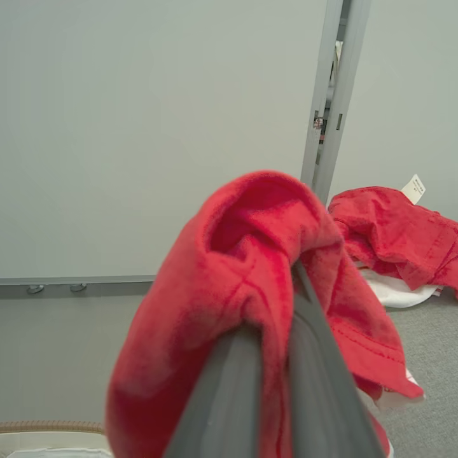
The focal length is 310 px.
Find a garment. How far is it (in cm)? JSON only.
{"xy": [412, 243], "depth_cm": 34.9}
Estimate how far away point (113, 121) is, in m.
0.611
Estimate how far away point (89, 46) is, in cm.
54.5
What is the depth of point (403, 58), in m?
0.653
